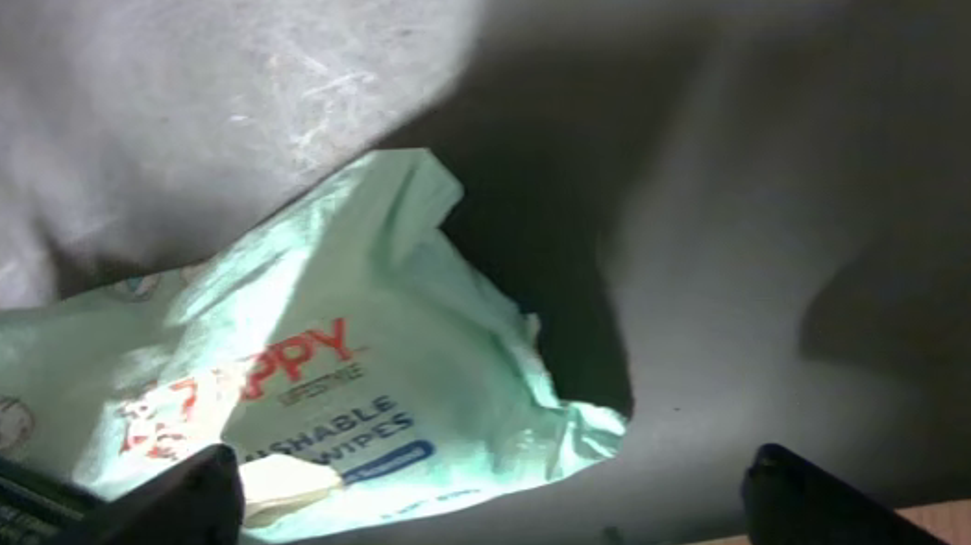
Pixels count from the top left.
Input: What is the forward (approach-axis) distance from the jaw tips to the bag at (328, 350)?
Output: 8 mm.
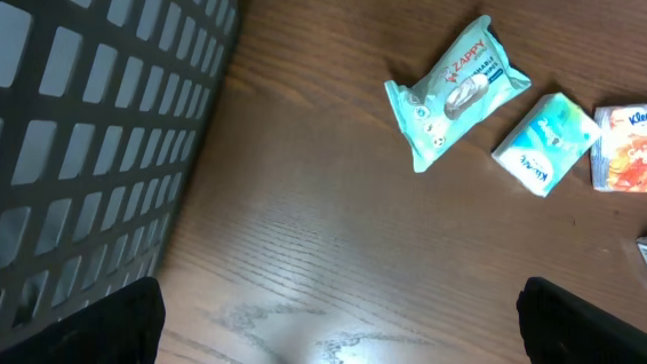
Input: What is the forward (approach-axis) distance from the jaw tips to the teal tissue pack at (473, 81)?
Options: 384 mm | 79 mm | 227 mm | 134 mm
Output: 227 mm
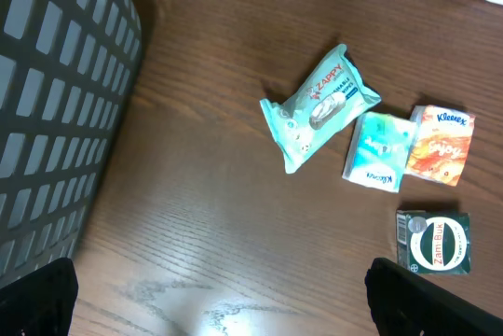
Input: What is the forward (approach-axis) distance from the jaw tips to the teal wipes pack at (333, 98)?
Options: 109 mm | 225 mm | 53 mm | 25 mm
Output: 225 mm
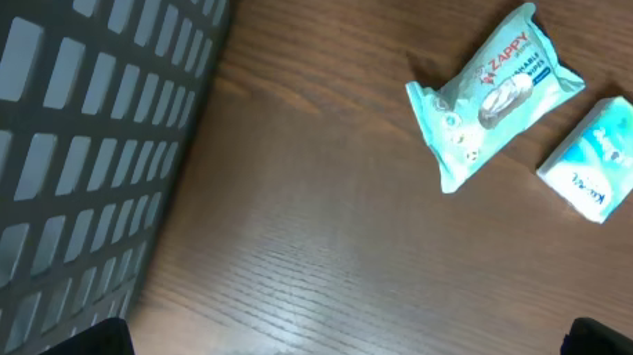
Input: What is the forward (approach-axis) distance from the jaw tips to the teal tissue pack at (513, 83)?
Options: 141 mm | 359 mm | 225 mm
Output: 225 mm
